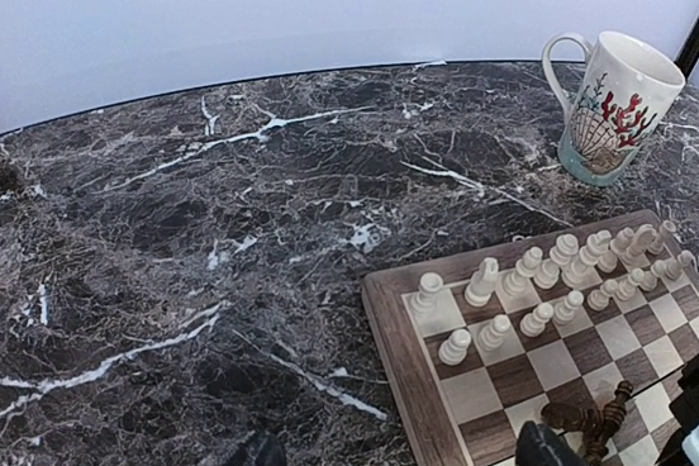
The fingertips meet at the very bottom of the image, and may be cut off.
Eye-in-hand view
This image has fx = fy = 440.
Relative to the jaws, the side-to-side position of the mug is 0.201 m to the right.
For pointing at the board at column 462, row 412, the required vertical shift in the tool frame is down.
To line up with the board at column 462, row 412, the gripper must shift right.
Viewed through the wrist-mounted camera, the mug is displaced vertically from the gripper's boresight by 0.063 m up.
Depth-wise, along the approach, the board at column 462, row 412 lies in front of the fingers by 0.107 m.
